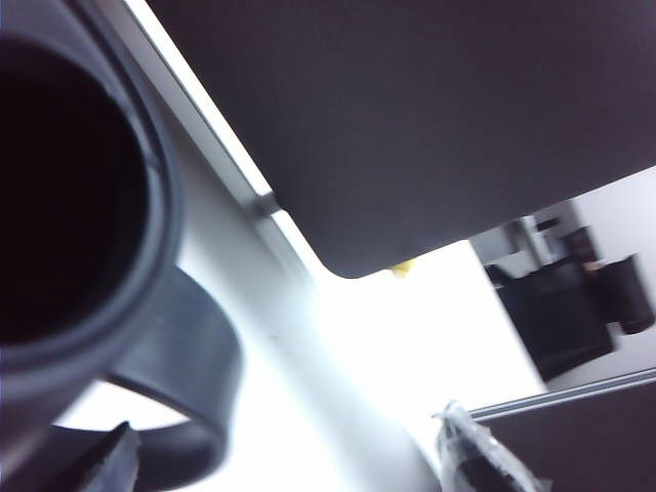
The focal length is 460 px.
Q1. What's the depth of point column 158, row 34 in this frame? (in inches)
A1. 15.7 in

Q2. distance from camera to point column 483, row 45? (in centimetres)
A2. 31.5 cm

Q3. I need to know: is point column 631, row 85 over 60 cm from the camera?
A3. no

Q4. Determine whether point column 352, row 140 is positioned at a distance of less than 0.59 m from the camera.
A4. yes

